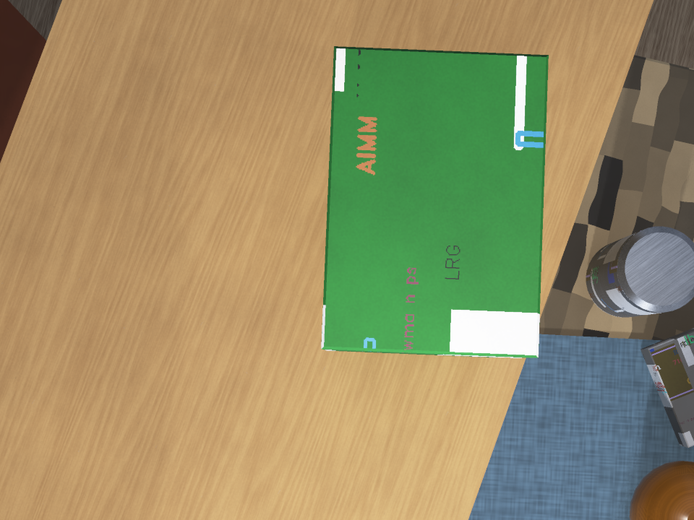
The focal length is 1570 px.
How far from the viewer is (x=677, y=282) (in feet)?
3.146

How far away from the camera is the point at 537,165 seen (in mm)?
472

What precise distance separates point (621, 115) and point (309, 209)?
0.515 m

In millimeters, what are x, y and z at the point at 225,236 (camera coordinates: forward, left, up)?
(636, 49, 10)

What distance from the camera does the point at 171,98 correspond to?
2.097 feet

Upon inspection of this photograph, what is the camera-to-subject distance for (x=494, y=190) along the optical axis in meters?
0.471

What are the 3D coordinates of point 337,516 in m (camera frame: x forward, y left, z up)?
(0.629, 0.004, -0.103)

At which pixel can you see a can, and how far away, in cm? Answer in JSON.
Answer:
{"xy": [643, 273], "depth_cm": 95.9}

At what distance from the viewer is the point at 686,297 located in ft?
3.147

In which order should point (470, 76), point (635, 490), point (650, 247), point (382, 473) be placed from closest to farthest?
point (470, 76) → point (382, 473) → point (650, 247) → point (635, 490)

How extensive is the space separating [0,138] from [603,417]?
0.807 metres

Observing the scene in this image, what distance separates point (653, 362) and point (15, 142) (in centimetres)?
55.6

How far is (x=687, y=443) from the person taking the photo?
3.466 feet

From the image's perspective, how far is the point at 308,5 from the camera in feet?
2.105

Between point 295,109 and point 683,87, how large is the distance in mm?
533

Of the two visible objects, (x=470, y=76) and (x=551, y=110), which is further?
(x=551, y=110)

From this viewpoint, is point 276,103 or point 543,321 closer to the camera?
point 276,103

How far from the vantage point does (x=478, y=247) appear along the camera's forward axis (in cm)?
47.0
